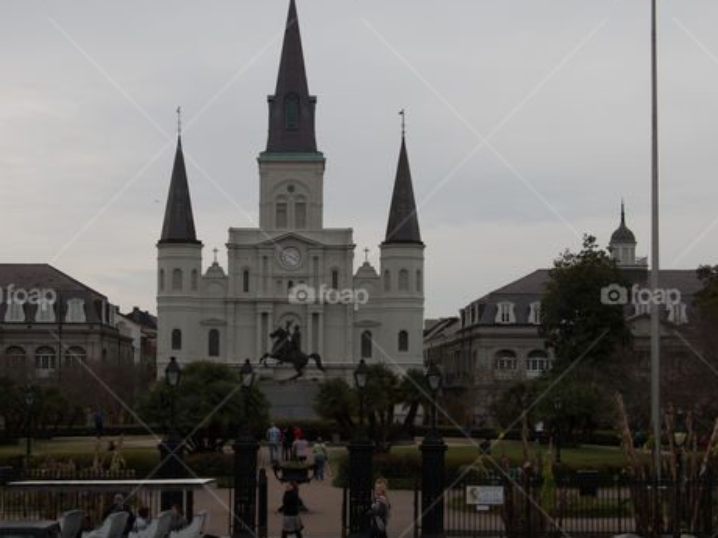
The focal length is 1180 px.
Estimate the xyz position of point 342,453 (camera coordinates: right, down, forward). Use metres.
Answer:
(-0.70, 7.76, 49.23)

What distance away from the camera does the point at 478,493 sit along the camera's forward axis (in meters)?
25.8

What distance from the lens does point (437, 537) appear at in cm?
2383

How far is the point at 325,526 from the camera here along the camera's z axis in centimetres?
2747

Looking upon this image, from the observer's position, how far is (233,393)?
44.1 m

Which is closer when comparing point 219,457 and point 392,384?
point 219,457

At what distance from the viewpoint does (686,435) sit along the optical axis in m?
28.7

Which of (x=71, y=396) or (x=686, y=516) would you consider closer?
(x=686, y=516)

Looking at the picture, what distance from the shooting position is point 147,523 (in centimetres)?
1794

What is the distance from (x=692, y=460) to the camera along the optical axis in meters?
24.8

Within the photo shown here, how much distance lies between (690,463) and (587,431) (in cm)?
3773

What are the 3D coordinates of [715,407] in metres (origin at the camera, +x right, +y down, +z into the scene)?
(13.75, 5.40, 46.06)

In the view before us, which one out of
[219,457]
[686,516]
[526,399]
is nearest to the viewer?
[686,516]

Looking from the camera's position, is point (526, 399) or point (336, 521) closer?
point (336, 521)

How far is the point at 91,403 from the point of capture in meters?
67.0

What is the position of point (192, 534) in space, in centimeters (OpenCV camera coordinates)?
(-260, 415, 1811)

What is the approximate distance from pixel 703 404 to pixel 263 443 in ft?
65.0

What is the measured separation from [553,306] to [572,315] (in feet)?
4.46

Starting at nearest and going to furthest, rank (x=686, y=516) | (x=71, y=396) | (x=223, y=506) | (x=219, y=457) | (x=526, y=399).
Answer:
(x=686, y=516), (x=223, y=506), (x=219, y=457), (x=526, y=399), (x=71, y=396)

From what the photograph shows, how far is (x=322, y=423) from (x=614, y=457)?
57.6 ft

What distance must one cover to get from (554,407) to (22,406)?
23.6 m

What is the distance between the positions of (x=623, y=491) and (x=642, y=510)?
32.9 ft

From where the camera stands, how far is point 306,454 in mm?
44775
